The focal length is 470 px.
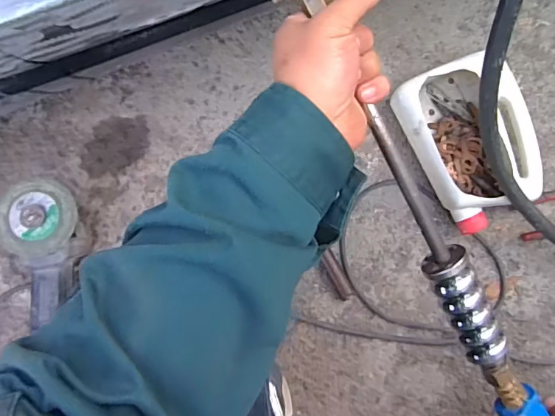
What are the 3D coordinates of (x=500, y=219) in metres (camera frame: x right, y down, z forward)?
(0.339, 0.019, 0.675)

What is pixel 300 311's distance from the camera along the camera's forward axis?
71.8 centimetres

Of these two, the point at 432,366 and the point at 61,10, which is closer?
the point at 61,10

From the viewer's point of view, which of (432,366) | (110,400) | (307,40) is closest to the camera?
(110,400)

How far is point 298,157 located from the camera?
29.4 centimetres

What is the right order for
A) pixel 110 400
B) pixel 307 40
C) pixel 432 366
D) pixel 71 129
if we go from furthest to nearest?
pixel 71 129
pixel 432 366
pixel 307 40
pixel 110 400

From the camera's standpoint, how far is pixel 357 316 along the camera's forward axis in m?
0.70

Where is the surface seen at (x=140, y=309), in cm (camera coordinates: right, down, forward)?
(-7.1, 5.4, 29.0)

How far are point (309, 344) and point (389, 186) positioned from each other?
25.6 centimetres

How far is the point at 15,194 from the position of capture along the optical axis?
2.219 feet

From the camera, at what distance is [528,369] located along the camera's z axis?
664mm

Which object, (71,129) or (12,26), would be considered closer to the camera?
(12,26)

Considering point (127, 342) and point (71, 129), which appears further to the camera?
point (71, 129)

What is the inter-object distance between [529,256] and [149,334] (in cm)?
58.4

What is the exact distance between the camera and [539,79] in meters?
0.67

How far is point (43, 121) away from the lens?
2.580ft

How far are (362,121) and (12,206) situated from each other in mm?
517

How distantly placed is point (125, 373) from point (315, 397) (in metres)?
0.48

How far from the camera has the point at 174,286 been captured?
0.29m

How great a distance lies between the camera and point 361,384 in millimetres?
693

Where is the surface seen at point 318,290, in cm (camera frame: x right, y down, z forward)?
(6.6, 11.8, 71.3)

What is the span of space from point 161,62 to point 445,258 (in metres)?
0.55

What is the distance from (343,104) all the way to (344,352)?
0.48m
